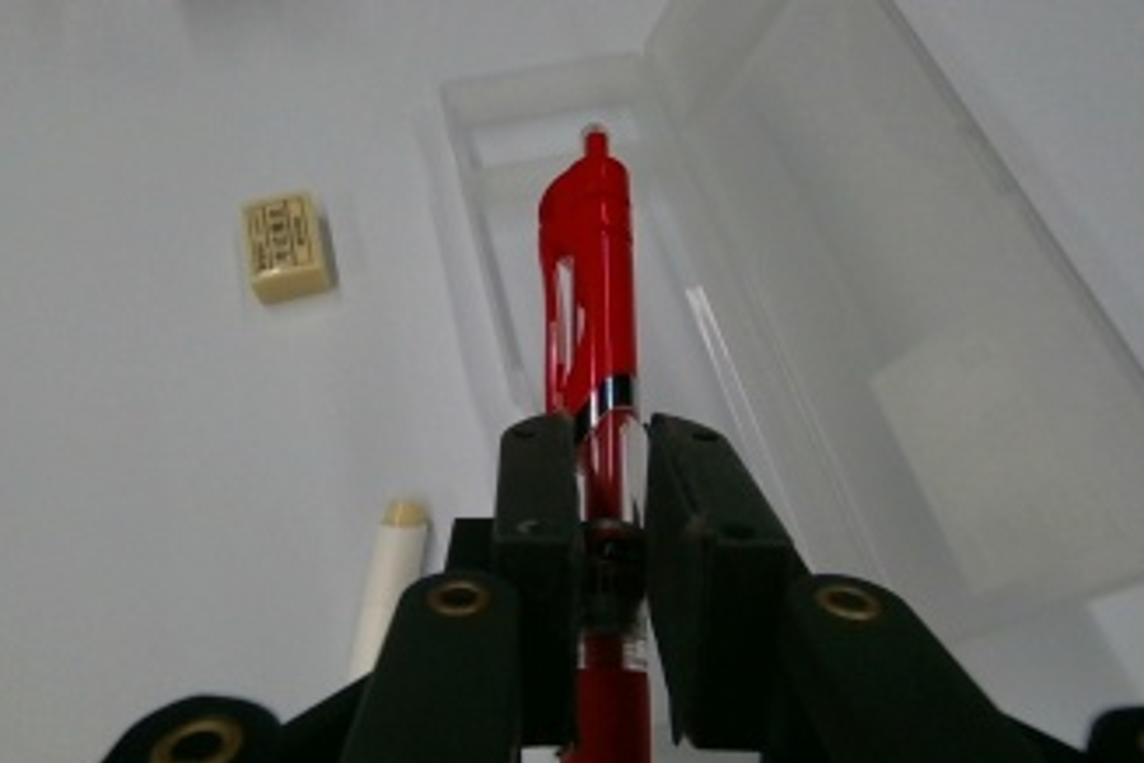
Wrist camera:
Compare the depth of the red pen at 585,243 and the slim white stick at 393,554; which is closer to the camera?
The red pen.

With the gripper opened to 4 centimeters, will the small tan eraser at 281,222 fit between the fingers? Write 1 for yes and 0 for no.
1

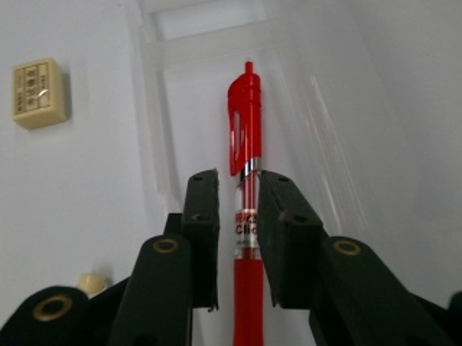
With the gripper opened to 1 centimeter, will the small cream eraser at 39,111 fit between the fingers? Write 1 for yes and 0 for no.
0

